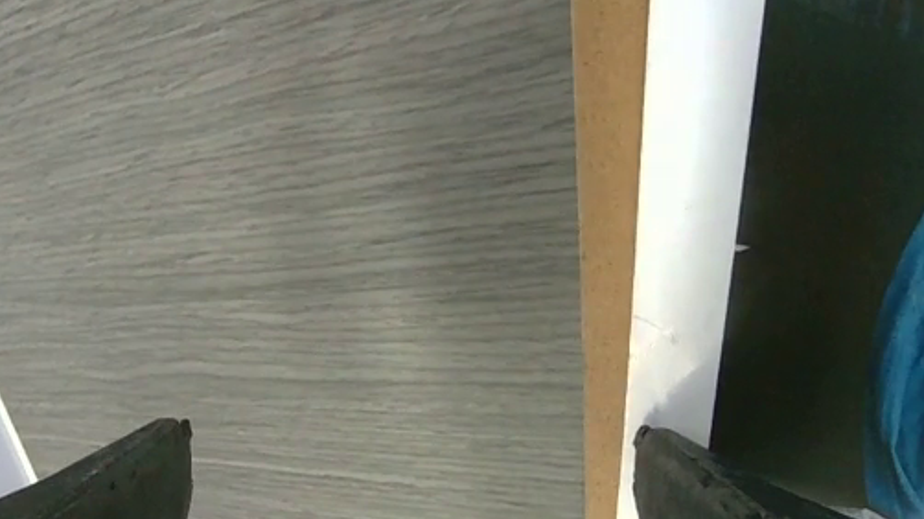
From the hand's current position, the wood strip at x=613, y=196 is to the right.
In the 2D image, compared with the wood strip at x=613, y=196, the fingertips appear lower.
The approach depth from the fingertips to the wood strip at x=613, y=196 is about 2.0 centimetres.
